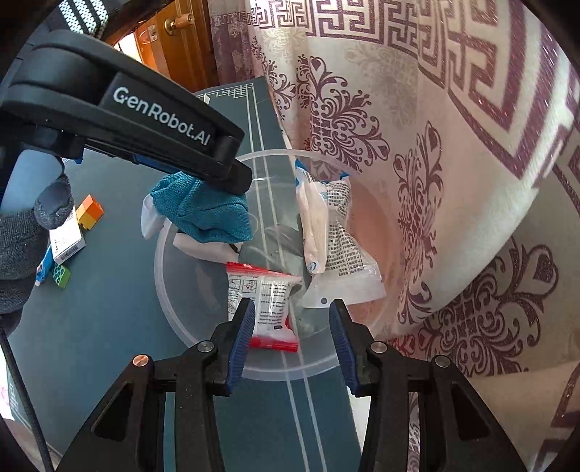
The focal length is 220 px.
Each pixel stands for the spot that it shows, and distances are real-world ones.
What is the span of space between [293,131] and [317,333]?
25.5 centimetres

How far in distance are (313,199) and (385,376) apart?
0.135 m

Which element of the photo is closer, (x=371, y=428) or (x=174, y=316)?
(x=371, y=428)

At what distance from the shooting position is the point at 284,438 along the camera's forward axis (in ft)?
0.421

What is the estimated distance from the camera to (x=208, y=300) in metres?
0.182

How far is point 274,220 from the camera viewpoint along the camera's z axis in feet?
0.714

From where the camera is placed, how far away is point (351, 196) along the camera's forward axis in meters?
0.179

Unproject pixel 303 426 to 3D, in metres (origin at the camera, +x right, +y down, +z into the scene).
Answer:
(0.011, 0.141, 0.133)

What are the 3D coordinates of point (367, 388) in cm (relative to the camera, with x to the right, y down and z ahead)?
(2.6, 4.9, 6.2)

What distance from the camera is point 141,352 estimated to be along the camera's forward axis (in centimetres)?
16.0

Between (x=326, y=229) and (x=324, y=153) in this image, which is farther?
(x=324, y=153)

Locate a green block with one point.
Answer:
[60, 275]

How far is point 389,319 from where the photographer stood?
0.142 meters

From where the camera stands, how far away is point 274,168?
0.804 ft

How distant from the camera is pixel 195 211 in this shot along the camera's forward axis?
125 mm

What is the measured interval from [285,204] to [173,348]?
6.96 inches

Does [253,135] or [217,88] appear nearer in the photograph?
[253,135]

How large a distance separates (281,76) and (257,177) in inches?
5.24

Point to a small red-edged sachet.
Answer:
[265,301]

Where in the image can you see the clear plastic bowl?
(170, 301)
